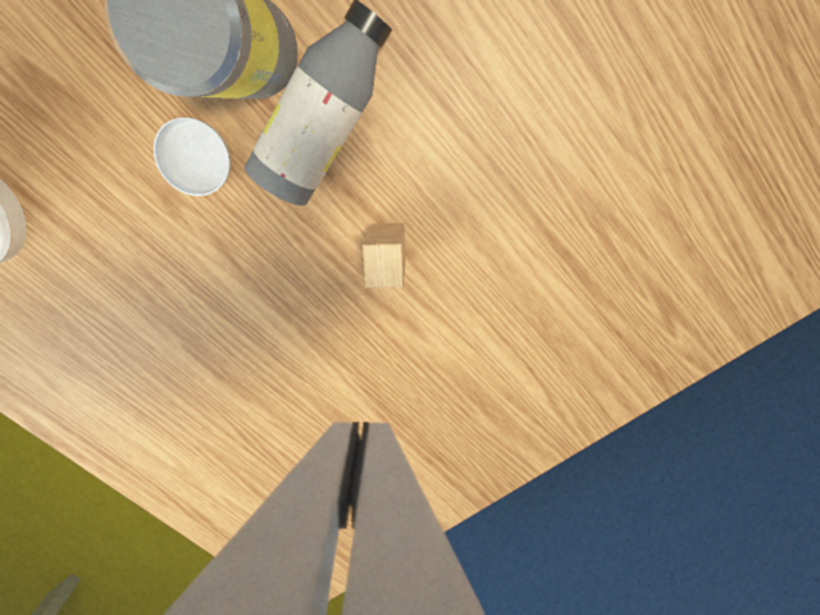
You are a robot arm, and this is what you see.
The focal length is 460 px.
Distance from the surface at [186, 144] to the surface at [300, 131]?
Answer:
4 in
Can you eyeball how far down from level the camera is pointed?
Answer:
66 degrees
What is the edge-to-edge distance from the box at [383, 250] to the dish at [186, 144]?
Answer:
5 in
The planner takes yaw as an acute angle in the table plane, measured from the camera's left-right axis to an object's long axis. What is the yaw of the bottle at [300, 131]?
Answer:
55 degrees
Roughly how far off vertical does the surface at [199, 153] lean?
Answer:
90 degrees
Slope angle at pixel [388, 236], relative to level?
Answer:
90 degrees
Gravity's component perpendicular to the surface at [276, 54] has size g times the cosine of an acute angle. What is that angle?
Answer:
90 degrees
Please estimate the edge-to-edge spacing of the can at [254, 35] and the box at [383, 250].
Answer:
5 in
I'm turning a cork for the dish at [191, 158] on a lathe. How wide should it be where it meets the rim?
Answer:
2 in
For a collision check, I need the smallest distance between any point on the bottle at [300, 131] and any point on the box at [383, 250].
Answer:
2 in
